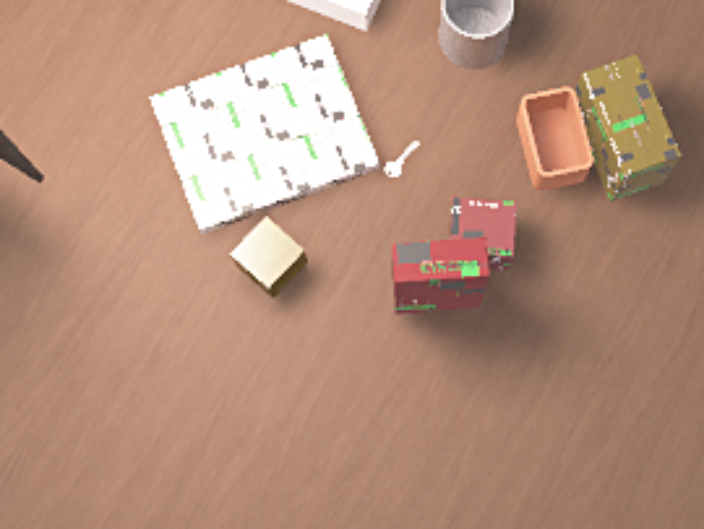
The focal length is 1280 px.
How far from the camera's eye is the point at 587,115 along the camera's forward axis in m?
1.399

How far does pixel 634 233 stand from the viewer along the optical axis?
1.425m

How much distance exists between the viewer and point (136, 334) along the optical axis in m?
1.420

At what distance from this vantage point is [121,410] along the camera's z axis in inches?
55.19

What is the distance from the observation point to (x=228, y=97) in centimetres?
145.7

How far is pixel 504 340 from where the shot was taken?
1.403 meters

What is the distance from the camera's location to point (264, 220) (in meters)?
1.387

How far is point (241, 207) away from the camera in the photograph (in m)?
1.427
